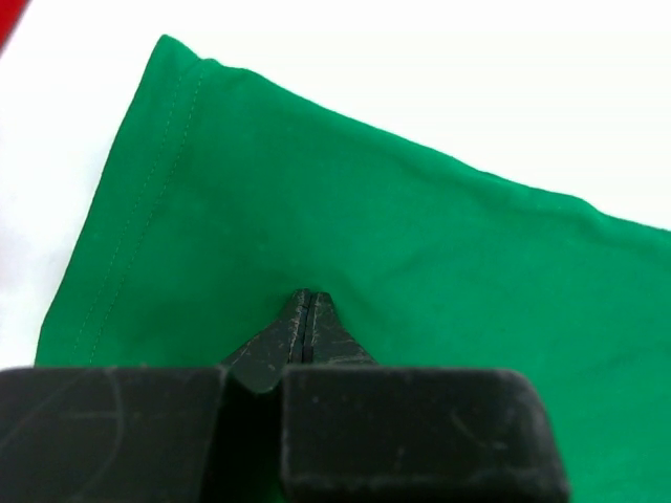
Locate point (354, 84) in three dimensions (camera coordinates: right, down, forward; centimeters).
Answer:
(1.0, -6.1, 14.7)

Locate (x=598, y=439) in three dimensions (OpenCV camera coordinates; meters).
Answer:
(0.098, 0.067, 0.148)

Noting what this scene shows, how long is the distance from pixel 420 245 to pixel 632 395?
0.094 metres

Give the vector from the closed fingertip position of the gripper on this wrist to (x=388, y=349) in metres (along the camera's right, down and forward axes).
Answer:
(0.027, 0.017, -0.002)

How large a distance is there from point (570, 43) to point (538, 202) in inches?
2.36

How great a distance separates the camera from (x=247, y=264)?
14.5cm

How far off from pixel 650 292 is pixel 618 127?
61 mm

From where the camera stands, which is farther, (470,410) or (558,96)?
(558,96)

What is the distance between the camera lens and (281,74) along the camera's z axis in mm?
146

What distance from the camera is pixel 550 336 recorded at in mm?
147

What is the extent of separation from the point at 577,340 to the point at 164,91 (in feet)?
0.560

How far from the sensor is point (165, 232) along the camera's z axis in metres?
0.145

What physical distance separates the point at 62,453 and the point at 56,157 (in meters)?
0.148

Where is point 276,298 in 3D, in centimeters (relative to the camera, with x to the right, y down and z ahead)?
(-1.8, 1.5, 14.6)

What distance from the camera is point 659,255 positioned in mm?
145

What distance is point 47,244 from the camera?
148 millimetres

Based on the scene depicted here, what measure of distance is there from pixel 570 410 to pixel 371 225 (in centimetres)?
9.8

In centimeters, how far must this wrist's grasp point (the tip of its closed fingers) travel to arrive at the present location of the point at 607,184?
11.7

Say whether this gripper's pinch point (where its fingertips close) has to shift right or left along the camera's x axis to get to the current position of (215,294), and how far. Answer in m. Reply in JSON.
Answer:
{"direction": "left", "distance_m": 0.034}

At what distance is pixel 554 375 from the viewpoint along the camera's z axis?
147mm

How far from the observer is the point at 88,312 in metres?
0.147

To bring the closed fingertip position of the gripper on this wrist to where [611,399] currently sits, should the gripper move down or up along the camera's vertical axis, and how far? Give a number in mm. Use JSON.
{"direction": "down", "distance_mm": 35}

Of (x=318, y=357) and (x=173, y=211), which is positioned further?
(x=173, y=211)

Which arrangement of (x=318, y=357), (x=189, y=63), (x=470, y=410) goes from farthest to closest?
(x=189, y=63), (x=318, y=357), (x=470, y=410)

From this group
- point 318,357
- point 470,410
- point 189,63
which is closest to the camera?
point 470,410

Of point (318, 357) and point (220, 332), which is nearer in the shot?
point (318, 357)

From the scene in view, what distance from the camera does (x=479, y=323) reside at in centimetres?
14.7
